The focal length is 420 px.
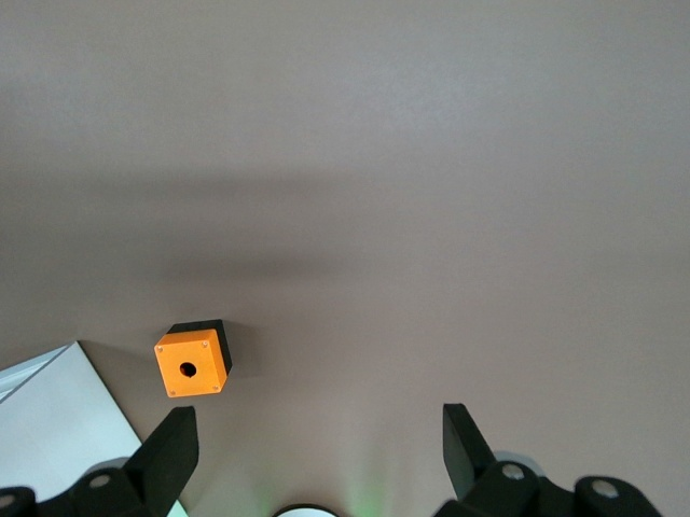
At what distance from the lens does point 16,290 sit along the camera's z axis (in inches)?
22.47

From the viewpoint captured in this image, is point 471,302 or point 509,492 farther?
point 471,302

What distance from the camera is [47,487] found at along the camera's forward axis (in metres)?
0.463

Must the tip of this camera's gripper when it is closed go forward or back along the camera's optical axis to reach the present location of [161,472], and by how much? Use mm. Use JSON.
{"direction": "back", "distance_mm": 43}

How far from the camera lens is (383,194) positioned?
53.1cm

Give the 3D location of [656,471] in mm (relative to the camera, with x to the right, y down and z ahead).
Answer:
(496, 340, 666)

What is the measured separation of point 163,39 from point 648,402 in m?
0.831

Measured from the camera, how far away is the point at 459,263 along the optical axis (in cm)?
55.9

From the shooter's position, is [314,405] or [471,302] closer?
[471,302]

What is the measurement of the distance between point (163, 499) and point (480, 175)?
1.610ft

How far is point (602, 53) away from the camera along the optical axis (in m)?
0.480

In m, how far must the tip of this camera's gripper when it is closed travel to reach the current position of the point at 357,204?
0.395

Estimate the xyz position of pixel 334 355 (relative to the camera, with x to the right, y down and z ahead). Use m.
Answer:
(-0.019, 0.138, 0.603)

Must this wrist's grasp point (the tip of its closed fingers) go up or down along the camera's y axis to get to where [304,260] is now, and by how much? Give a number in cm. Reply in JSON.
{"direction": "up", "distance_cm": 6.0}

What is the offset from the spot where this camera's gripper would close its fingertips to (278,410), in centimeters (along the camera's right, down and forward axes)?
(-9.4, 16.9, 46.8)

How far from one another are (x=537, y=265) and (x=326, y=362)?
1.060ft

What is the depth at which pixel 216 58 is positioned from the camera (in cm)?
48.3

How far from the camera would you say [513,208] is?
0.536 metres

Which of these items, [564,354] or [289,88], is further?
[564,354]

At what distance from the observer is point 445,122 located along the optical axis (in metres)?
0.504

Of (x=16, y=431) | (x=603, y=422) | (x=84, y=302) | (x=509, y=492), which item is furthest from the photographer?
(x=603, y=422)

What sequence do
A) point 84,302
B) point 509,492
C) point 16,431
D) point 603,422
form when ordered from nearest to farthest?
point 509,492 < point 16,431 < point 84,302 < point 603,422

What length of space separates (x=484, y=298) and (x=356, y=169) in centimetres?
25.0

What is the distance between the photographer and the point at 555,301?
0.575 m

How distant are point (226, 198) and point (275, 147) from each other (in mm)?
91

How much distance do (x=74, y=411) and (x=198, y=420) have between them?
0.169 meters

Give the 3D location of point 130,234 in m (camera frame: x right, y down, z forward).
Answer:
(-0.286, -0.034, 0.548)
